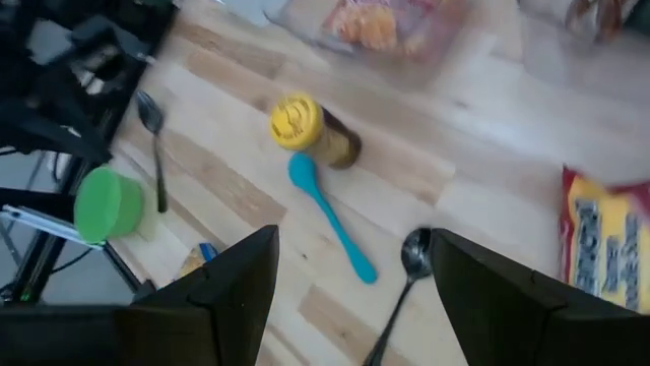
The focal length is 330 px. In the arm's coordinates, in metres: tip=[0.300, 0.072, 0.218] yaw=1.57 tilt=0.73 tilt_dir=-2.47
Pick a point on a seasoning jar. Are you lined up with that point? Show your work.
Seasoning jar: pixel (309, 129)
Going straight down, the gripper lands at: (457, 245)
Gap right in the picture ≈ -0.094 m
Gap up in the picture ≈ 0.095 m
Picture right, in the arm's axes = (cos(yaw), sin(yaw)) = (cos(1.57), sin(1.57)) = (0.001, 1.000)
Picture up, in the arm's axes = (-sin(yaw), cos(yaw)) = (-1.000, 0.001)
Move = gap right × picture right + gap up × picture up = -0.094 × (0.001, 1.000) + 0.095 × (-1.000, 0.001) = (-0.095, -0.094) m
Target = tip + move = (0.300, 0.072) + (-0.095, -0.094) = (0.205, -0.022) m
Distance to move = √((-0.095)² + (-0.094)²) = 0.134 m
Lined up (within 0.02 m)? 0.134 ≥ 0.02, so no
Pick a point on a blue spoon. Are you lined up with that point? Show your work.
Blue spoon: pixel (329, 216)
Going straight down, the gripper lands at: (457, 245)
Gap right in the picture ≈ -0.129 m
Gap up in the picture ≈ 0.033 m
Picture right, in the arm's axes = (cos(yaw), sin(yaw)) = (cos(1.57), sin(1.57)) = (0.001, 1.000)
Picture up, in the arm's axes = (-sin(yaw), cos(yaw)) = (-1.000, 0.001)
Move = gap right × picture right + gap up × picture up = -0.129 × (0.001, 1.000) + 0.033 × (-1.000, 0.001) = (-0.033, -0.129) m
Target = tip + move = (0.300, 0.072) + (-0.033, -0.129) = (0.267, -0.057) m
Distance to move = √((-0.033)² + (-0.129)²) = 0.133 m
Lined up (within 0.02 m)? 0.133 ≥ 0.02, so no
